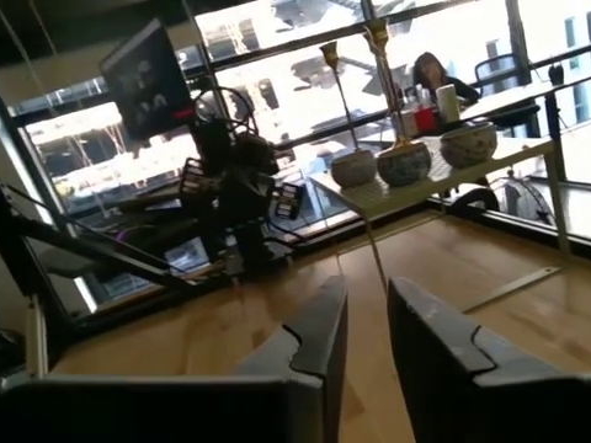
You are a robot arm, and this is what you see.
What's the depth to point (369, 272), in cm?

about 61 cm

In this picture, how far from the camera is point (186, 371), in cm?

about 52 cm

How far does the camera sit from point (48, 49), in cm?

about 362 cm

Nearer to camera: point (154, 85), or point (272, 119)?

point (154, 85)

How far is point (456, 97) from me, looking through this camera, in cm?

about 244 cm

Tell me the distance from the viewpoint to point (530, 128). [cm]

about 390 cm

